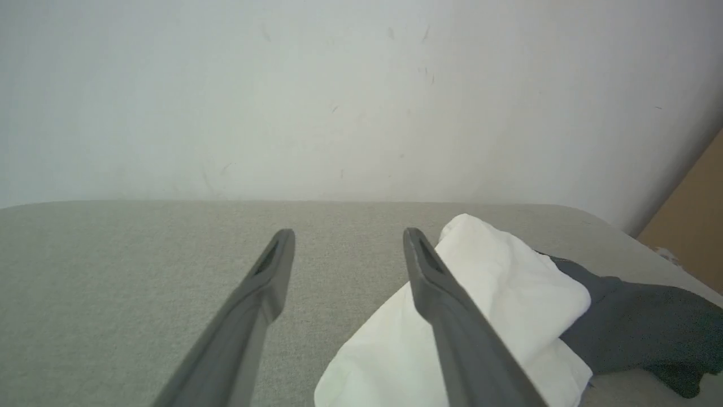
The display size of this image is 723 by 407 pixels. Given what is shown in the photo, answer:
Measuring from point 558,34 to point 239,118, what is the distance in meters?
0.624

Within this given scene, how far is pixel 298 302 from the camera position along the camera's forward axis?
10.04 inches

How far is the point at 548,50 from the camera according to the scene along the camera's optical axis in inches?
21.07

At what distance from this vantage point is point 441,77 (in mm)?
521

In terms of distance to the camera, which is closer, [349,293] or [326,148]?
[349,293]

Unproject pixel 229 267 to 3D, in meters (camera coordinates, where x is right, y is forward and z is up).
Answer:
(-0.131, 0.284, -0.072)

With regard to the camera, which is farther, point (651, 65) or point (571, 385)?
point (651, 65)

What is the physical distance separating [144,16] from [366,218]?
43.0 centimetres

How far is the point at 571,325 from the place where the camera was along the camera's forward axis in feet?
0.804

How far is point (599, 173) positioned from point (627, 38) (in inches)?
13.78

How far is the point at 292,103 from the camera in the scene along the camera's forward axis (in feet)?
1.606

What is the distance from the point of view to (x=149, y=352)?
200 millimetres

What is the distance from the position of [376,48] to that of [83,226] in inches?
19.03

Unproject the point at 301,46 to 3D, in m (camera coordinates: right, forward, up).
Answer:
(-0.092, 0.446, 0.243)

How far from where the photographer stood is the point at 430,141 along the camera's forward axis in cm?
58.7

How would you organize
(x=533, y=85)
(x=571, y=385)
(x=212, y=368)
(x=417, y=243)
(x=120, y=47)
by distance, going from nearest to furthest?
1. (x=212, y=368)
2. (x=417, y=243)
3. (x=571, y=385)
4. (x=120, y=47)
5. (x=533, y=85)

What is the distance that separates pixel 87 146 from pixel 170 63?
0.208 meters

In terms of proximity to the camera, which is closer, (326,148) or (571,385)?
(571,385)

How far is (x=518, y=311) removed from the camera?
253 millimetres

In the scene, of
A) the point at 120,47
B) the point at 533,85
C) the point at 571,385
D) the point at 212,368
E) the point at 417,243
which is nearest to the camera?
the point at 212,368

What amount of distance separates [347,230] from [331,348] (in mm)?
169

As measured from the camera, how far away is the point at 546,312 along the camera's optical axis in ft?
0.812

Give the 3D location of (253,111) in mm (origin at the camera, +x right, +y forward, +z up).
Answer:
(-181, 482, 149)
